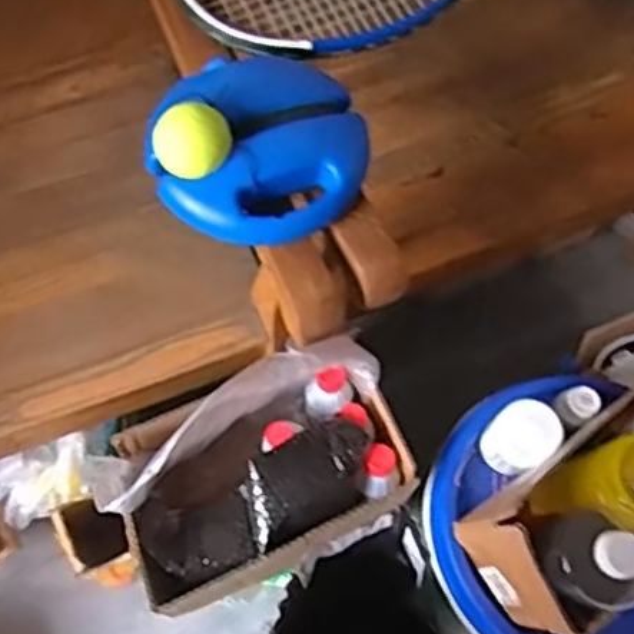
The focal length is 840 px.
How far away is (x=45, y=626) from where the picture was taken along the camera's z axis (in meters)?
1.130

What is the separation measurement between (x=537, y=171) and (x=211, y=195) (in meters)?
0.484

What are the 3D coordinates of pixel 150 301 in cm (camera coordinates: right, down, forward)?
(-19.2, -1.8, 95.7)

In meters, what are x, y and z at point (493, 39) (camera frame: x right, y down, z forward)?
(0.234, -0.370, 1.124)

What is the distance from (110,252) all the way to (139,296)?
0.072 m

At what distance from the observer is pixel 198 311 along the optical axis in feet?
3.098

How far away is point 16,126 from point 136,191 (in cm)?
18.1

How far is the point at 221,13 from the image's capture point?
2.724 feet

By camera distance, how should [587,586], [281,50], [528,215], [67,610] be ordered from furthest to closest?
[67,610] > [528,215] > [281,50] > [587,586]

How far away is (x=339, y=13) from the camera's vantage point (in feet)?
2.750

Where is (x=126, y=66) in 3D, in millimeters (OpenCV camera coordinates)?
(-236, -311, 1021)

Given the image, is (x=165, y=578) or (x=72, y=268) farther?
(x=72, y=268)

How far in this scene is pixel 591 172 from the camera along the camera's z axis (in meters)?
1.028

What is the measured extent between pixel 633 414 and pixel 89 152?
0.701 meters

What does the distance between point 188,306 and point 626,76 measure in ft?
2.097

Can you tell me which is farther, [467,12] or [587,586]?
[467,12]

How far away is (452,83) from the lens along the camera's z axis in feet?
3.619

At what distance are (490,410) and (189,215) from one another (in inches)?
15.71

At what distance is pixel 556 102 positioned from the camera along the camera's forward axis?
3.555 ft

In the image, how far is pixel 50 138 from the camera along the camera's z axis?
41.08 inches

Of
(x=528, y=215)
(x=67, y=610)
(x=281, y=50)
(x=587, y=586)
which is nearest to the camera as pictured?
(x=587, y=586)

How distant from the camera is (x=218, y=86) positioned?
73.4 centimetres

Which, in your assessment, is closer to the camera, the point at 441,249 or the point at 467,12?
the point at 441,249
